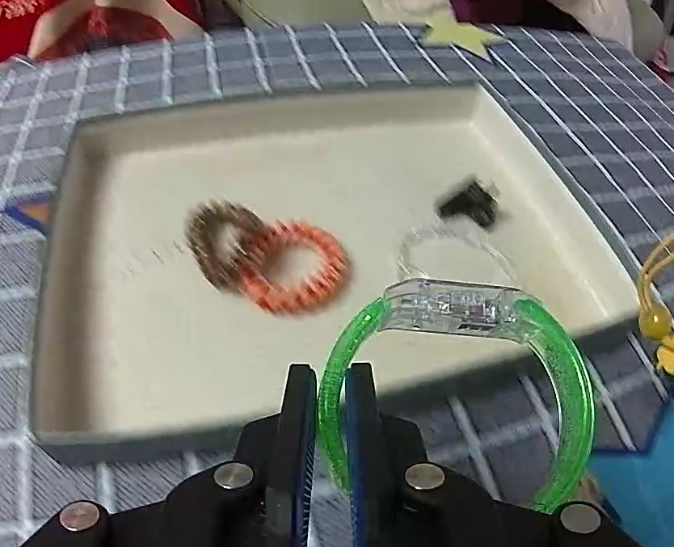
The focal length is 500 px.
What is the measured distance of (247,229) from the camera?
0.819 feet

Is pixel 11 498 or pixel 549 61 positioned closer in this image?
pixel 11 498

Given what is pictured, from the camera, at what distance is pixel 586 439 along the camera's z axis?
119mm

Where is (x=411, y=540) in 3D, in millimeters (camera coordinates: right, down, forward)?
(12, 42, 70)

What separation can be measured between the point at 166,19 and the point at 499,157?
73.5 cm

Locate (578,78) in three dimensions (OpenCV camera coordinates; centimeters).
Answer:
(25.0, -19.8, 44.4)

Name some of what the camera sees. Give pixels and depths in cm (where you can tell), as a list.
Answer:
- tray (61, 313): 21.0 cm
- green bangle (566, 393)

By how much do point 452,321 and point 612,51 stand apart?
57.4cm

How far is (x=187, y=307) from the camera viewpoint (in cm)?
23.4

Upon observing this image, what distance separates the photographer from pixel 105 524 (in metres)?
0.067

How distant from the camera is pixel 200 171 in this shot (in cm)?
29.7

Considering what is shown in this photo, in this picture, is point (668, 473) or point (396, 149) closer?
point (668, 473)

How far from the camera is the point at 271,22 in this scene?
0.653m

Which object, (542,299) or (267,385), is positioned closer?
(267,385)

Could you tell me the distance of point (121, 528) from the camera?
2.77 inches

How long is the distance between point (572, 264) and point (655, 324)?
0.431 feet

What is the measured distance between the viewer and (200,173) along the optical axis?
11.66 inches

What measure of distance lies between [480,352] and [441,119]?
19.2 cm
